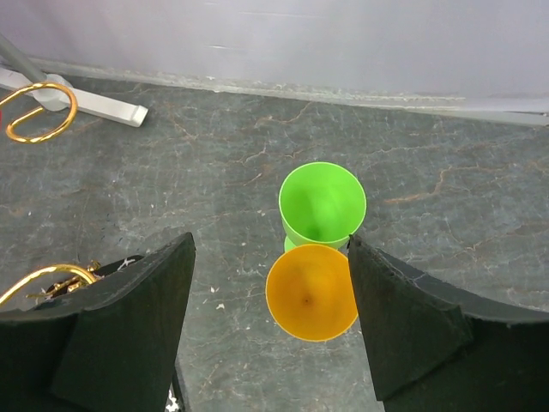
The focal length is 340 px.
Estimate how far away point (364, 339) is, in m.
0.123
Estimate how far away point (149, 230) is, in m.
0.490
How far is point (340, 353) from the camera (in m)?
0.421
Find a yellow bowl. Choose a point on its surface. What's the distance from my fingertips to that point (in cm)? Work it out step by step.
Where the fingertips would meet: at (270, 245), depth ≈ 14.9 cm
Yellow bowl: at (310, 295), depth ≈ 39.2 cm
Ahead = object depth − fingertip depth = 39.2 − 14.9 = 24.3 cm
Right of the fingertips ≈ 4.4 cm
Down from the fingertips ≈ 8.7 cm
Distance = √(ahead² + right² + down²) = √(24.3² + 4.4² + 8.7²) = 26.2 cm
